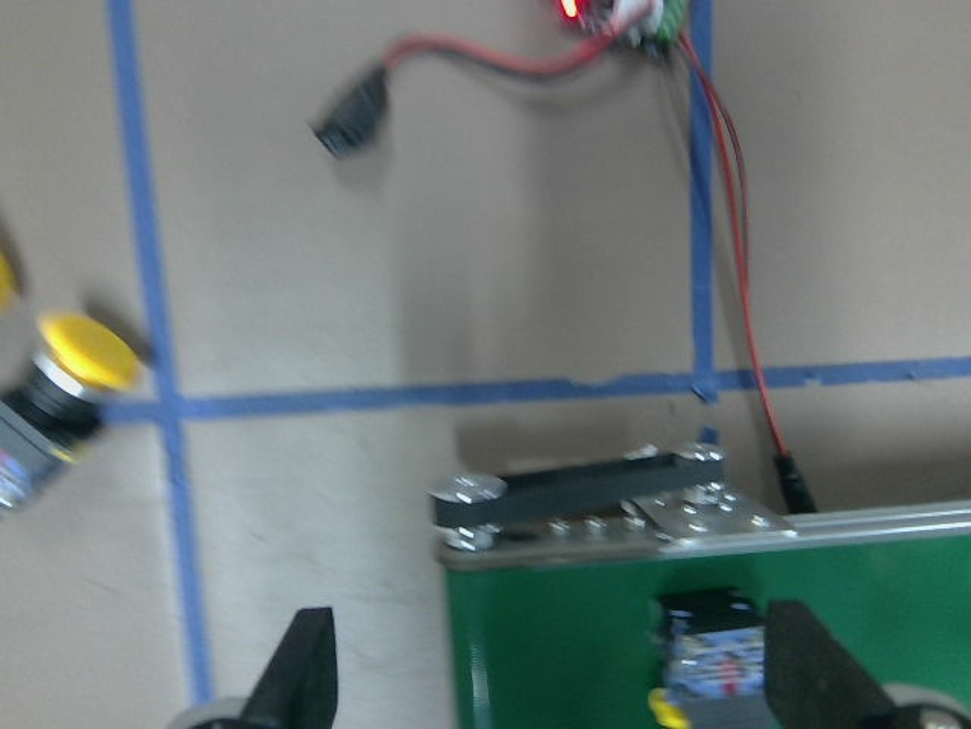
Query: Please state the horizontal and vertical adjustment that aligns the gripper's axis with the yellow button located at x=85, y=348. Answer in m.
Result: left by 0.170 m, then up by 0.052 m
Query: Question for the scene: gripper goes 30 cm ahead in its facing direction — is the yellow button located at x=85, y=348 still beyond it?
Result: no
